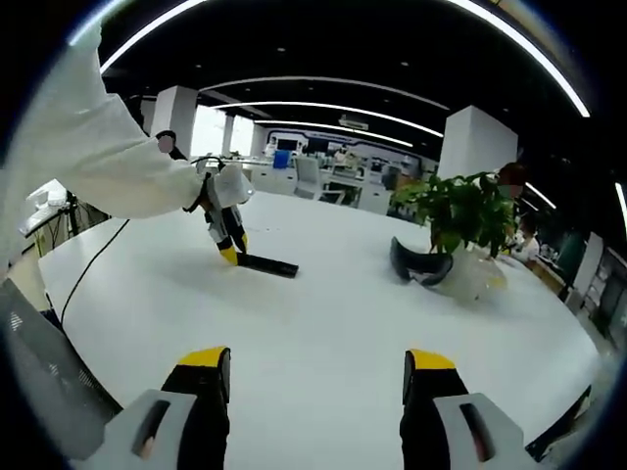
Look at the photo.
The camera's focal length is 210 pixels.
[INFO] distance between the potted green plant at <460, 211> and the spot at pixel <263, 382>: 51.0 centimetres.
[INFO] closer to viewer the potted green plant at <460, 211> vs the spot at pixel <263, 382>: The spot at pixel <263, 382>.
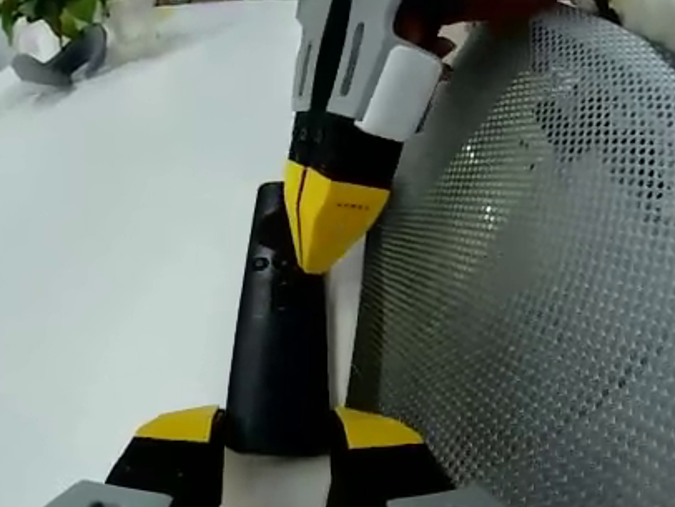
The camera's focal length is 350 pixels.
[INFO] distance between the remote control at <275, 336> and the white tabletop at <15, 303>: 15.6 centimetres.
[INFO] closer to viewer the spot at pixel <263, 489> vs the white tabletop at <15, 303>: The spot at pixel <263, 489>.
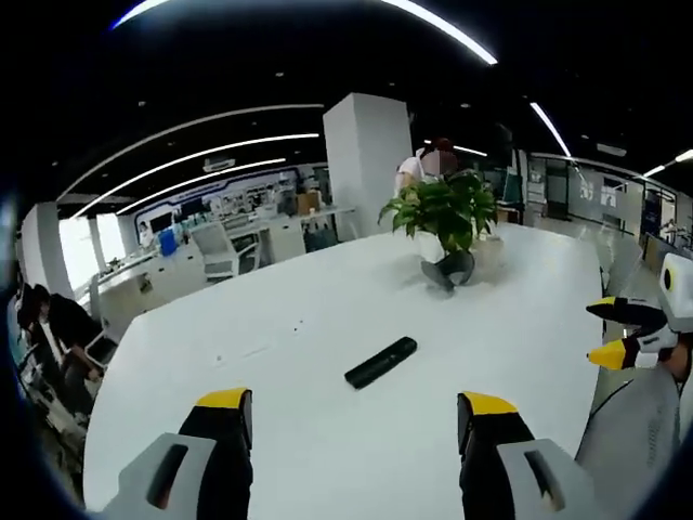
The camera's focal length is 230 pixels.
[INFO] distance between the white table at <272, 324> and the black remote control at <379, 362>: 30.8 centimetres.
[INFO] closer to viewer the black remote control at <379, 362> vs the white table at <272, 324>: The black remote control.
